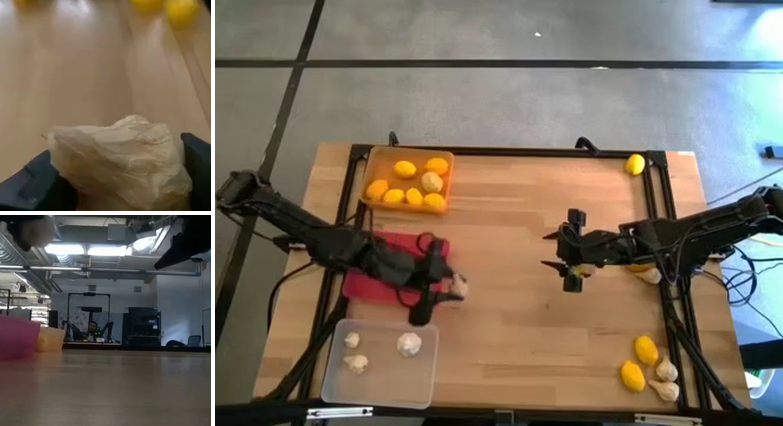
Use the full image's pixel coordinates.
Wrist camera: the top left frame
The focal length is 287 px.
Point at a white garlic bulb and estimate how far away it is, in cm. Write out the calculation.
Pixel: (122, 166)
Edge pixels: (77, 194), (190, 176)
Apparent size = sqrt((190 - 77)^2 + (194 - 176)^2) = 114 px
Actual size: about 3.6 cm
Depth = focal length * actual size / apparent size = 287 * 3.6 / 114 = 9.1 cm
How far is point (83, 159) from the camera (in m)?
0.085
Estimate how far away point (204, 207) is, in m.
0.083
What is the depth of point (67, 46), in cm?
45.3
